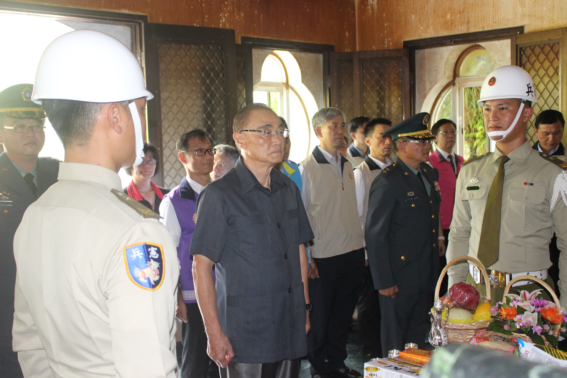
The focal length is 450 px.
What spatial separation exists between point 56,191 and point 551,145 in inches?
191

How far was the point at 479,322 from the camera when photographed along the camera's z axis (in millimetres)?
1612

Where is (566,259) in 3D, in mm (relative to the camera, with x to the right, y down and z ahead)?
(1319, 329, 2098)

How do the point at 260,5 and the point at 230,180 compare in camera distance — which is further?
the point at 260,5

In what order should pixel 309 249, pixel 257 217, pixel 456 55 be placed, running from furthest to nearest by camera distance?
1. pixel 456 55
2. pixel 309 249
3. pixel 257 217

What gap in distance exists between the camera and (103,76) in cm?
101

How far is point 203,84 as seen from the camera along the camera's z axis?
474cm

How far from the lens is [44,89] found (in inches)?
39.8

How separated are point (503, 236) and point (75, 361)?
6.47 feet

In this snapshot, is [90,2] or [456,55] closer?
[90,2]

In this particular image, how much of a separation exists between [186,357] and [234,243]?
1234mm

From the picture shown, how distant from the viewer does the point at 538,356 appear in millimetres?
1287

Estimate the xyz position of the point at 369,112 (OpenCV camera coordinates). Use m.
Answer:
(1.10, -0.99, 5.79)

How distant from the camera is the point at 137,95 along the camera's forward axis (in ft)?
3.49

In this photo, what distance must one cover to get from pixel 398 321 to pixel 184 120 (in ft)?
9.59

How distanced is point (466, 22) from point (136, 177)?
4173mm

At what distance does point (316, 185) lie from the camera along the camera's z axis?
11.4 feet

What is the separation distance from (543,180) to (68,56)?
6.92 feet

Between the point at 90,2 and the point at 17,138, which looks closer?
the point at 17,138

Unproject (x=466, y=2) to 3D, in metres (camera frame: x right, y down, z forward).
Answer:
(2.14, -2.18, 5.27)

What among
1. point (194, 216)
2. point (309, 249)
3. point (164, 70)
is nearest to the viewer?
point (194, 216)

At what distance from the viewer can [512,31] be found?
4.98 meters

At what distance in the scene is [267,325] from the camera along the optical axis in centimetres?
190
